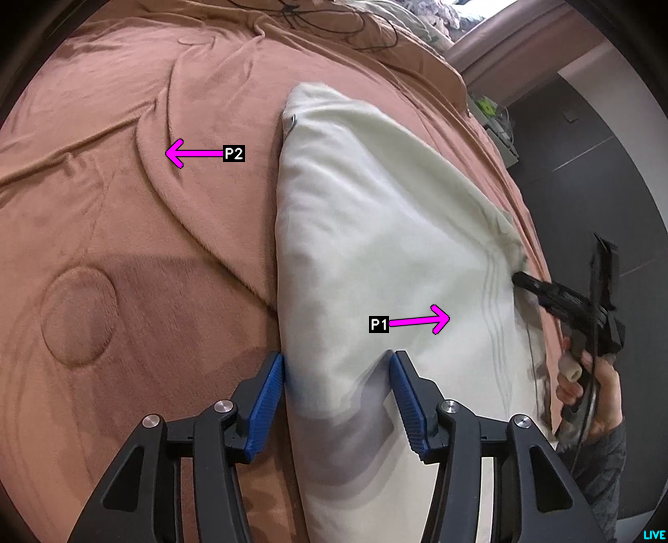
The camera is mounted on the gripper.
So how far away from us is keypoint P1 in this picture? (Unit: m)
0.170 m

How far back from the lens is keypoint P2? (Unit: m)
0.127 m

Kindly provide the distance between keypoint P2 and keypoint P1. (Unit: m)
0.224 m

